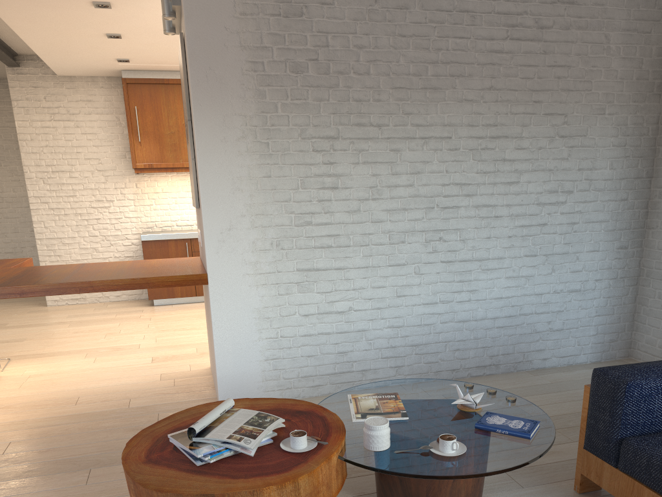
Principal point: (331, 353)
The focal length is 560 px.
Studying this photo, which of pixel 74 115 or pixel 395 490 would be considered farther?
pixel 74 115

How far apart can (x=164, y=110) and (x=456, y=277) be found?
15.6 feet

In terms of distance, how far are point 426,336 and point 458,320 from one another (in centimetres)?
27

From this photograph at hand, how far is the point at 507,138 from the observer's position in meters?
3.85

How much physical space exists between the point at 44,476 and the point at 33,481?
0.06 meters

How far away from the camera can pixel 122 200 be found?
7.40m

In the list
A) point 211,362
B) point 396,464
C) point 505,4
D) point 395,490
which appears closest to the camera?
point 396,464

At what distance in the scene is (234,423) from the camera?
2270mm

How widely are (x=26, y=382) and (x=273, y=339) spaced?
2.16m

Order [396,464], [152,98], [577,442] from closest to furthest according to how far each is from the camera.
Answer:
1. [396,464]
2. [577,442]
3. [152,98]

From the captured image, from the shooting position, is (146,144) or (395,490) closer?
(395,490)

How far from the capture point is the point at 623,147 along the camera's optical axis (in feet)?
13.4

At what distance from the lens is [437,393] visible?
2.82m

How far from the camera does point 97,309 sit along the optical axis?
727 centimetres

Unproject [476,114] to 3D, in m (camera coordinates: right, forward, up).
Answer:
(0.97, 3.75, 1.59)

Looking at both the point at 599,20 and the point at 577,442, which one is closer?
the point at 577,442

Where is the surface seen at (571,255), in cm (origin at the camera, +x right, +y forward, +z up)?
(180, 422, 74)

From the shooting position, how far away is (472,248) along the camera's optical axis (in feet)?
13.1

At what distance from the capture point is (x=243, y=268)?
3.62m

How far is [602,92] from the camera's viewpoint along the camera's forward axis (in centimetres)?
394

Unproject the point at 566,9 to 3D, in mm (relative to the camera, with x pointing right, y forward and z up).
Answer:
(1553, 3715, 2267)

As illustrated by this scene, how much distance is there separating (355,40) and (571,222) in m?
2.00

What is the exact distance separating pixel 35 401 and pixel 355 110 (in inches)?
118
